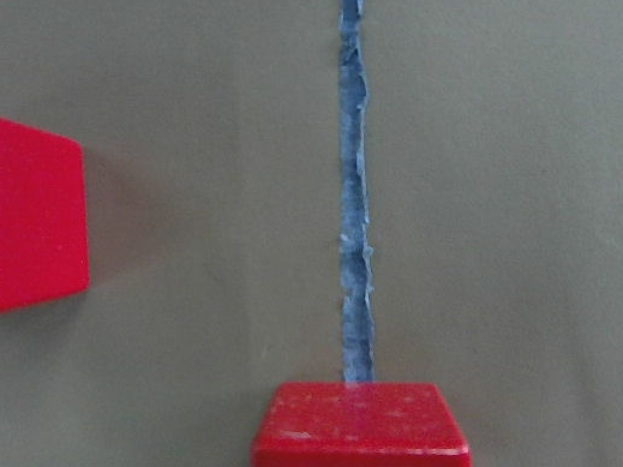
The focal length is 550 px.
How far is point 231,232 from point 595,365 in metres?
0.121

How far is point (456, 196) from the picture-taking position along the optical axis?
17.4 cm

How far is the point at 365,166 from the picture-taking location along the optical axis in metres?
0.175

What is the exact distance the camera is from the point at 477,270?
6.85 inches

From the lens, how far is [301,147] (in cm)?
17.6

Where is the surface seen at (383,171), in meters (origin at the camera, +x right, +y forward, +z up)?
(0.023, 0.175, 0.020)

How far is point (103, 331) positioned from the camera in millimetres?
181

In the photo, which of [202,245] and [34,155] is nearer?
[34,155]

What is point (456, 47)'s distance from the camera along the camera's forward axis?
0.566 ft

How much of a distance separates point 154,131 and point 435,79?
0.299 ft

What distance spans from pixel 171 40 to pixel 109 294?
85 mm

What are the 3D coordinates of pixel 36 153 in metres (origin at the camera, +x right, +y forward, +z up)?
(-0.075, 0.151, 0.022)

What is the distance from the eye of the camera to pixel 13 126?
142 mm

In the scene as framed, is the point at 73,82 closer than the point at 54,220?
No

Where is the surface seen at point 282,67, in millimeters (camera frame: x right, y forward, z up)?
(-9, 176, 53)

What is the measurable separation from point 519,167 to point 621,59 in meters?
0.045

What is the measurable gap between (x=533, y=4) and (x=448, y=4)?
26mm

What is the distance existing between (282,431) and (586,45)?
14.5 centimetres

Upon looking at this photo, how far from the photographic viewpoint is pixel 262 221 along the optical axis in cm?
17.7

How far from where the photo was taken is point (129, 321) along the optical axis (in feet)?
0.593

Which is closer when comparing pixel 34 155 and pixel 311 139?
pixel 34 155
